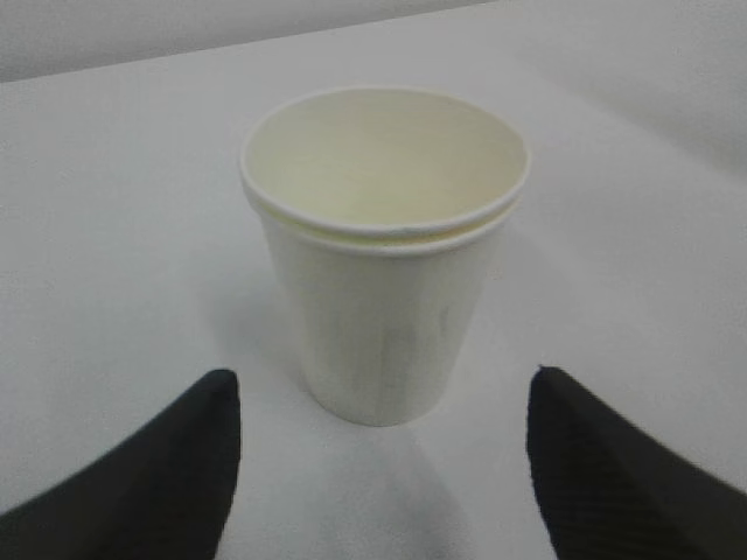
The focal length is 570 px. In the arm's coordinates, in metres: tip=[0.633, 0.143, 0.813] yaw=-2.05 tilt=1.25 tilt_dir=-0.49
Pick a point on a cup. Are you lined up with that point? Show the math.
Cup: pixel (382, 189)
Spot straight below the gripper: (373, 545)
Offset right in the image ≈ -0.001 m
Offset up in the image ≈ 0.073 m
Image right, in the arm's axes = (cos(yaw), sin(yaw)) = (cos(-2.05), sin(-2.05)) = (-0.461, -0.887)
Image up, in the arm's axes = (-sin(yaw), cos(yaw)) = (0.887, -0.461)
Move = offset right × image right + offset up × image up = -0.001 × (-0.461, -0.887) + 0.073 × (0.887, -0.461) = (0.065, -0.033) m
Goal = tip + move = (0.633, 0.143) + (0.065, -0.033) = (0.698, 0.110) m
Distance to move = √(0.065² + (-0.033)²) = 0.073 m
Lined up (within 0.02 m)? 0.073 ≥ 0.02, so no
